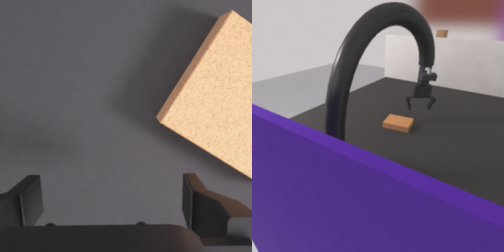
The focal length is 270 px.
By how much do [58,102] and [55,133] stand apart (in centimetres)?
2.4

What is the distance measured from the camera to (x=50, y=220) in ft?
0.71

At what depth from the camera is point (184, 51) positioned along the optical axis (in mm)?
193

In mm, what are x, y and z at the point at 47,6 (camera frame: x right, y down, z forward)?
(-54, -83, 187)

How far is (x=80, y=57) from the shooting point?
0.19 meters

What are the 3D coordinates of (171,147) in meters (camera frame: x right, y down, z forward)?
(0.036, 0.017, 0.207)

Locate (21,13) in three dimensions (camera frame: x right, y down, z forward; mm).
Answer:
(-71, -78, 188)

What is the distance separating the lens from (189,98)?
17.5cm

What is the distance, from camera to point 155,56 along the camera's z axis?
19.4cm

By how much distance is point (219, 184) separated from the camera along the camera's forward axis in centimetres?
21.3

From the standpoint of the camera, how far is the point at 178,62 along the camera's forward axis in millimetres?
194

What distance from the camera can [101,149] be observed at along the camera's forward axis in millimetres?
207

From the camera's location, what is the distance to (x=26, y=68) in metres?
0.20
